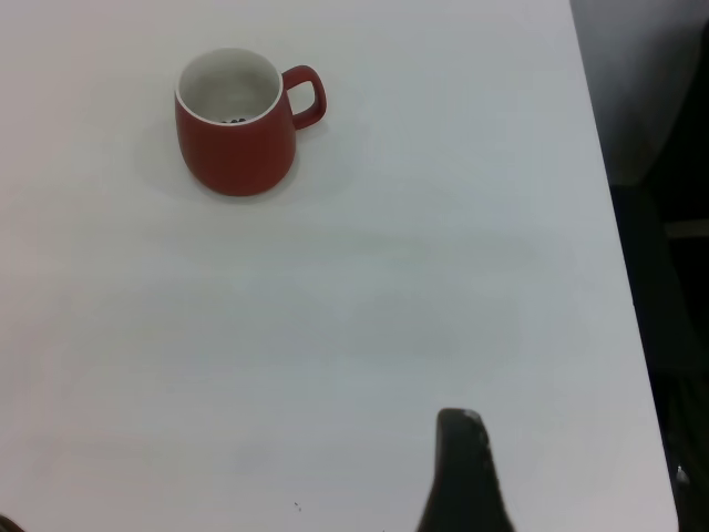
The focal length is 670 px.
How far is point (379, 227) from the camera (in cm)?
54.3
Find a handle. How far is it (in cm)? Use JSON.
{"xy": [299, 74], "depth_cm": 56.3}
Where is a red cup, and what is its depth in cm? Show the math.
Pixel: (252, 150)
Edges: (225, 193), (262, 57)
Size in pixels = √((262 - 225)² + (193 - 57)²) = 141 px
Actual size ≈ 11.1 cm
Distance = focal length · actual size / size in pixels = 670 · 11.1 / 141 = 52.7 cm
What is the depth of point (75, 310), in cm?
50.3
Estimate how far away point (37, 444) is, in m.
0.456
